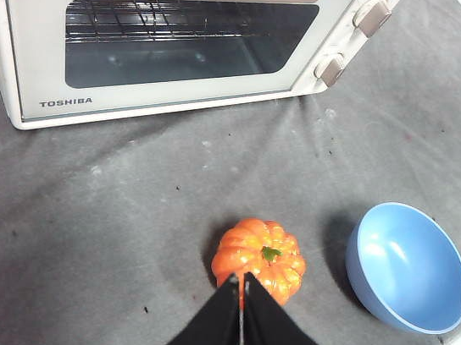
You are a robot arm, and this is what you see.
Gripper tips nearest to the pumpkin or the bowl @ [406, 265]?
Pretty sure it's the pumpkin.
gap between jaw tips and the steamer, in cm? Round it.
I'd put it at 39 cm.
